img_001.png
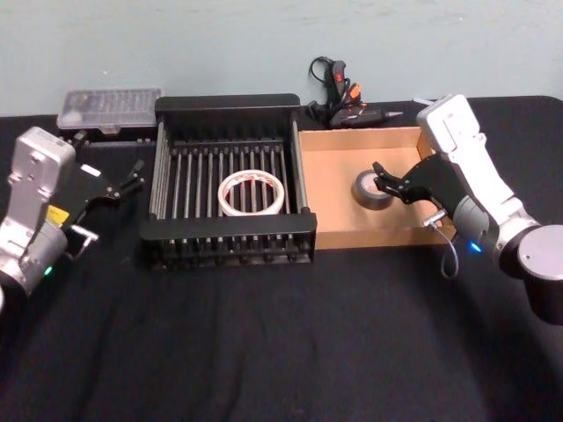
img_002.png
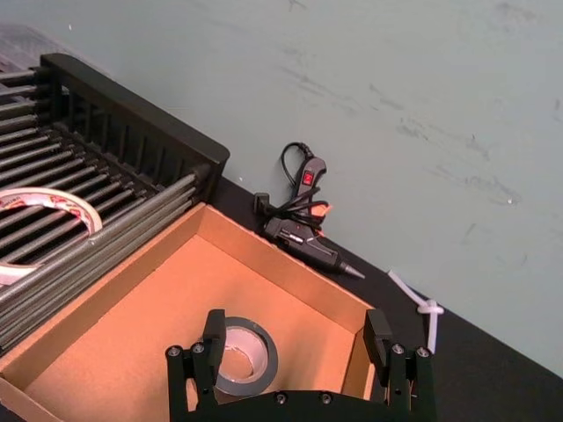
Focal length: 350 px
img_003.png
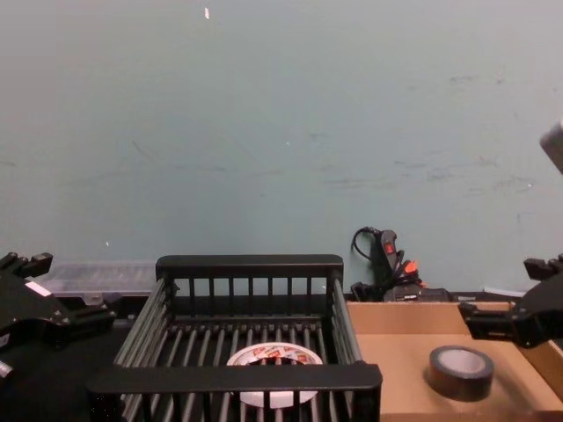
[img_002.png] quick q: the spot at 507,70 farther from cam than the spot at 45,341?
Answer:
yes
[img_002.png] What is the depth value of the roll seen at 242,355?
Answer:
276 mm
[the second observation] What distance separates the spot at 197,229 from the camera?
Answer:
352 mm
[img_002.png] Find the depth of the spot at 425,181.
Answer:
358 mm
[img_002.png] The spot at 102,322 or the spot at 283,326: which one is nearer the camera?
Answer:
the spot at 102,322
